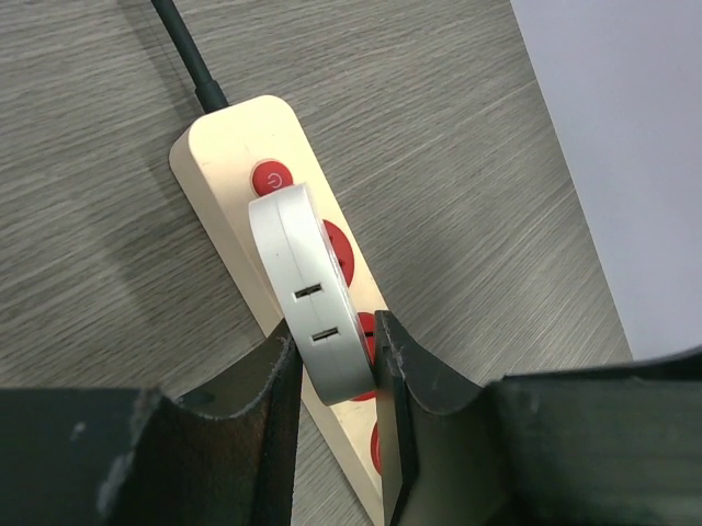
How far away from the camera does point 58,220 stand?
0.149 meters

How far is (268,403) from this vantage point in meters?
0.072

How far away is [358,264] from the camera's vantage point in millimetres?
180

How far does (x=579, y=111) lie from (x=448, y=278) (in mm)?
212

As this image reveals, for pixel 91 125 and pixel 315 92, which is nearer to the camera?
pixel 91 125

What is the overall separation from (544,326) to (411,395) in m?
0.265

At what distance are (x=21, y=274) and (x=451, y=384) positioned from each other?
0.144 meters

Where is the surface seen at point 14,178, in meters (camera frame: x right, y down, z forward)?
(-0.113, -0.029, 0.143)

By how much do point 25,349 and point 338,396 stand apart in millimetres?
108

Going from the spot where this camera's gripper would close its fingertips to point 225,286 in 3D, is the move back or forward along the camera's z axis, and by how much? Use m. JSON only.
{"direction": "forward", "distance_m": 0.032}

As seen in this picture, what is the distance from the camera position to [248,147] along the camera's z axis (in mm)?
159

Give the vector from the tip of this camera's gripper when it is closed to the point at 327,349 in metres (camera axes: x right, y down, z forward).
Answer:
(-0.003, 0.004, -0.035)

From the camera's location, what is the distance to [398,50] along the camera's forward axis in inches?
9.60

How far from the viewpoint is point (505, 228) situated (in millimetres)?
288

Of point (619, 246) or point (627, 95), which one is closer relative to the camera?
point (627, 95)

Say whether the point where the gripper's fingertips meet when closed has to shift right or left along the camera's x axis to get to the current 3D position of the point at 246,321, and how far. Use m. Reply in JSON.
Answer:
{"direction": "left", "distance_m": 0.042}

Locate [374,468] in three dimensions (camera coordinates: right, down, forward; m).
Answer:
(0.010, 0.087, 0.183)

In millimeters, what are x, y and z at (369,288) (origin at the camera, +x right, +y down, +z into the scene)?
(7, 10, 183)

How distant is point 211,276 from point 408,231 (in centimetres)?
11.1

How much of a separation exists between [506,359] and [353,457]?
14.1cm

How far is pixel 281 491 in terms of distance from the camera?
0.083 metres

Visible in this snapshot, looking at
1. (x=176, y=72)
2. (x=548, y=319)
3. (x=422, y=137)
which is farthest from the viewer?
(x=548, y=319)

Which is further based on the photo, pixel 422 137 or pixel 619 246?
pixel 619 246

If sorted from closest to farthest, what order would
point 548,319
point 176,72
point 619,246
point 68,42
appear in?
point 68,42
point 176,72
point 548,319
point 619,246

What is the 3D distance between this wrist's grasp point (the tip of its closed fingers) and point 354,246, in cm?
4.0

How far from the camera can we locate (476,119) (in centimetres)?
27.9

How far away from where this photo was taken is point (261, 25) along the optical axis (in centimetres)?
19.8
